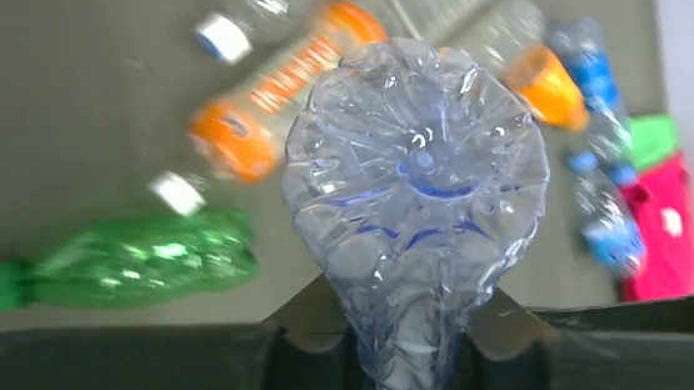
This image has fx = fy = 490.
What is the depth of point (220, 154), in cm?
33.8
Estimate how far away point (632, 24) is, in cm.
73.7
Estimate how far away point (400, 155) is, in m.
0.093
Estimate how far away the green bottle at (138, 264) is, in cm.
32.9
